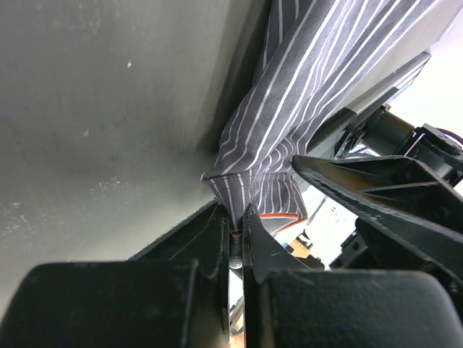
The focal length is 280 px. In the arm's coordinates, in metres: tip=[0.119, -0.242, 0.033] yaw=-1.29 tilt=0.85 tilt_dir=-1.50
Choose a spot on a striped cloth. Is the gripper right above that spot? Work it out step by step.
Striped cloth: pixel (323, 43)
Going straight down, the gripper lands at: (202, 182)
Gap right in the picture ≈ 0.055 m
Gap up in the picture ≈ 0.068 m
Picture right, in the arm's axes = (cos(yaw), sin(yaw)) = (cos(-1.29), sin(-1.29)) = (0.277, -0.961)
Picture up, in the arm's axes = (-sin(yaw), cos(yaw)) = (0.961, 0.277)
Move = gap right × picture right + gap up × picture up = 0.055 × (0.277, -0.961) + 0.068 × (0.961, 0.277) = (0.081, -0.034) m
Target = tip + move = (0.119, -0.242) + (0.081, -0.034) = (0.200, -0.276) m
Distance to move = √(0.081² + (-0.034)²) = 0.088 m
Lined up (within 0.02 m)? 0.088 ≥ 0.02, so no
